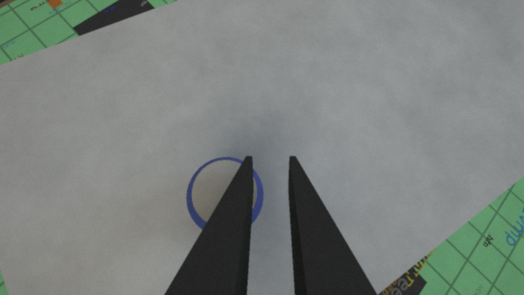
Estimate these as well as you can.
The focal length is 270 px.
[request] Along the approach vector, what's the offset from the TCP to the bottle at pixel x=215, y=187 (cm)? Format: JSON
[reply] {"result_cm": 0.9}
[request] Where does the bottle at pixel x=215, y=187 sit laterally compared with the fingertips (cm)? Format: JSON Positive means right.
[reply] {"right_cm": -2.5}
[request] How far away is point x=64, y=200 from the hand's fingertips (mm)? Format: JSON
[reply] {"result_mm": 207}
